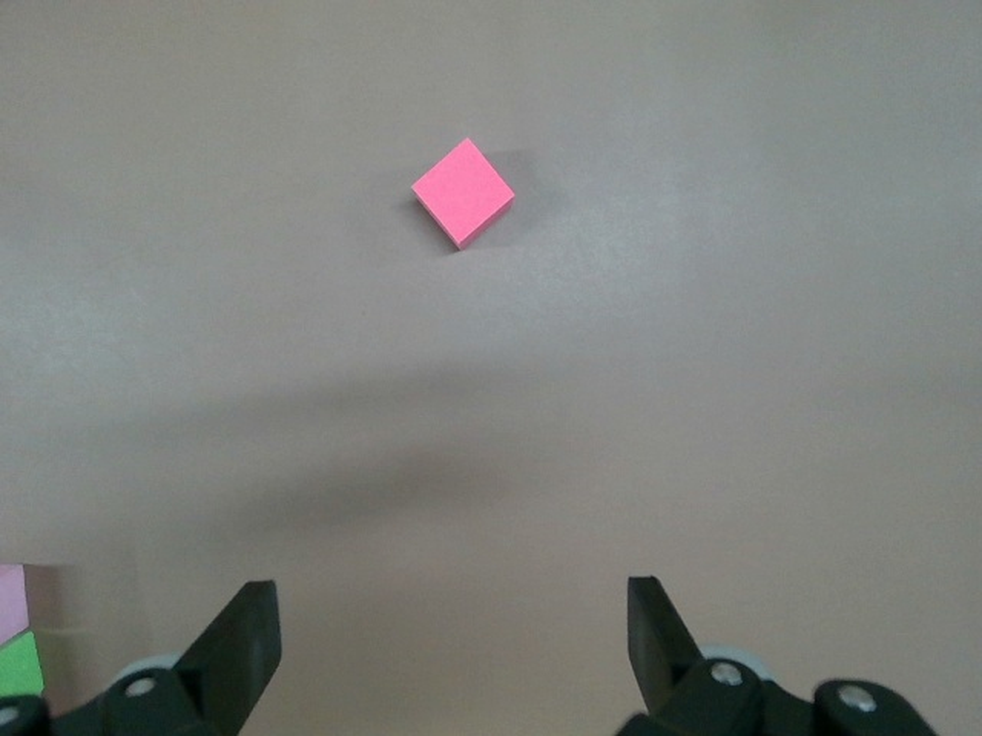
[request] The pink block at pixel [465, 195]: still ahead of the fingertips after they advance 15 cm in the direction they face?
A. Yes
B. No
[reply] A
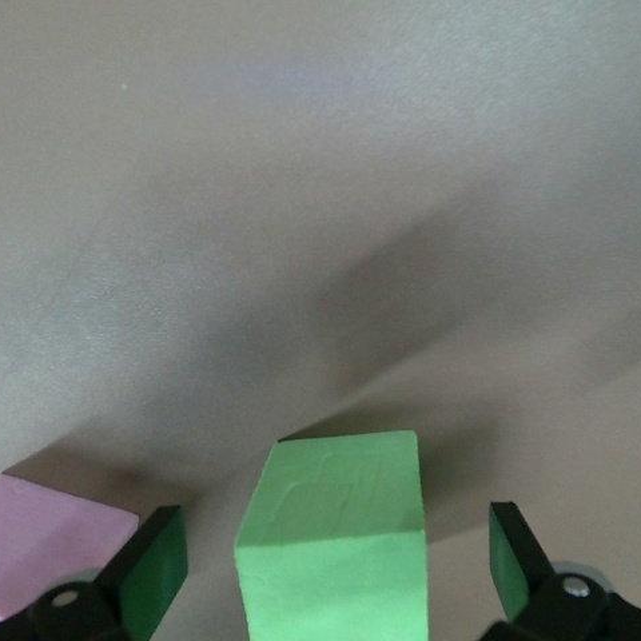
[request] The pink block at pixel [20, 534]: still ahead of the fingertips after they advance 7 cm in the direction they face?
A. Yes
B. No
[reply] B
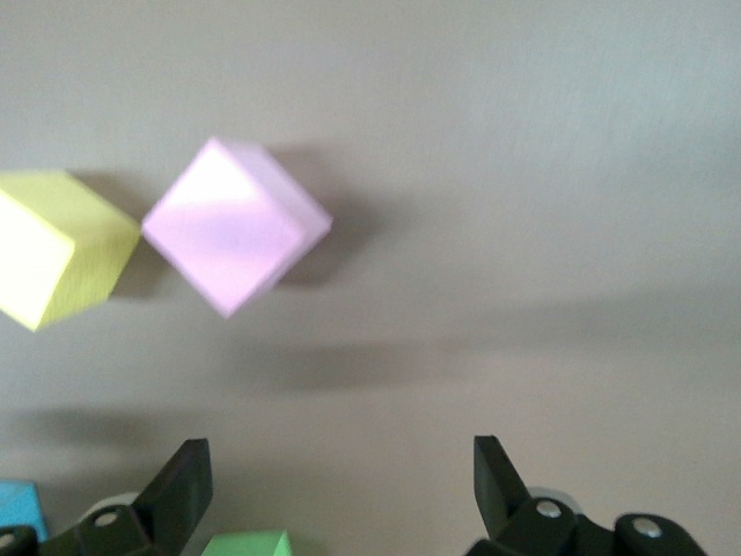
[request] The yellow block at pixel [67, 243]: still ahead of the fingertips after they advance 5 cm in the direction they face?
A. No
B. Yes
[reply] B
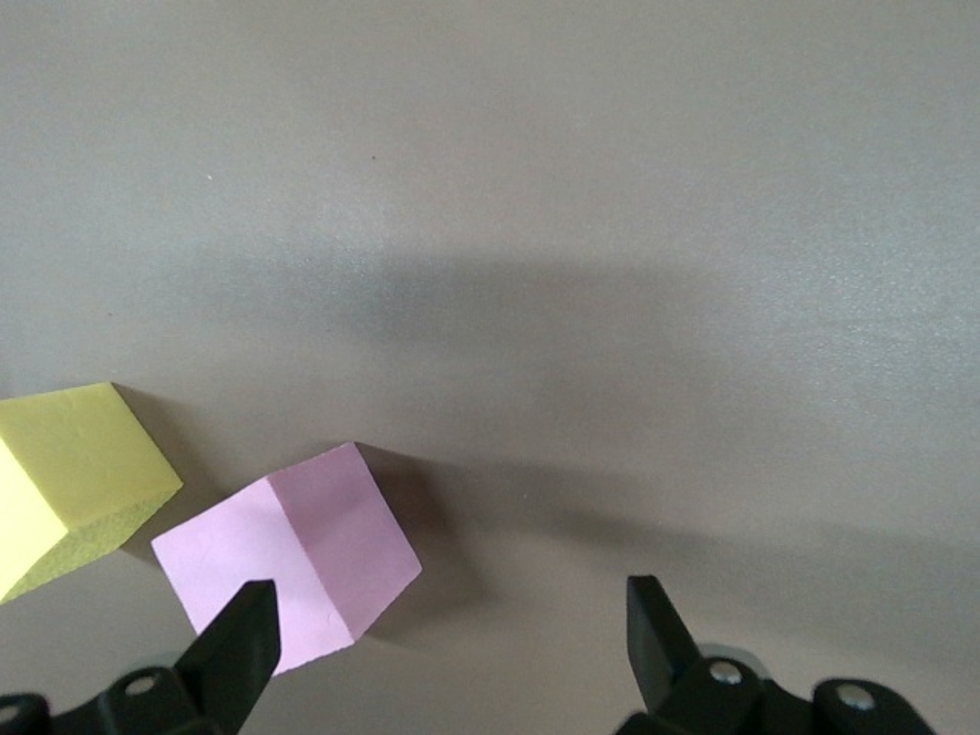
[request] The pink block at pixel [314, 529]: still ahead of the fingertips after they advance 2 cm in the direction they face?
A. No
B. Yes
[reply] B
